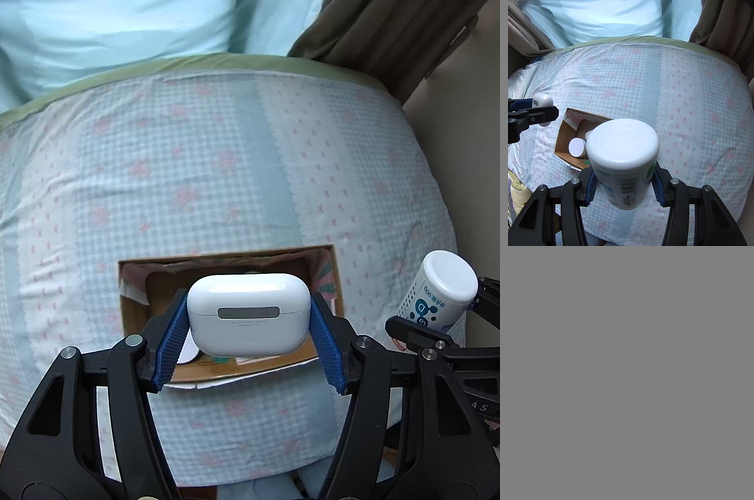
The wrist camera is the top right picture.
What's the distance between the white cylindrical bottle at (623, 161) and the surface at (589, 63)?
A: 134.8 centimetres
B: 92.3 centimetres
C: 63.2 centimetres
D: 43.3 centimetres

C: 63.2 centimetres

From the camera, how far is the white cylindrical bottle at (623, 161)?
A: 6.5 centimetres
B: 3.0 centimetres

A: 6.5 centimetres

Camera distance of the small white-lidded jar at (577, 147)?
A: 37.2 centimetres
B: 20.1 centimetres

A: 37.2 centimetres

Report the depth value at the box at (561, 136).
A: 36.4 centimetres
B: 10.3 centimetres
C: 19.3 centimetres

A: 36.4 centimetres

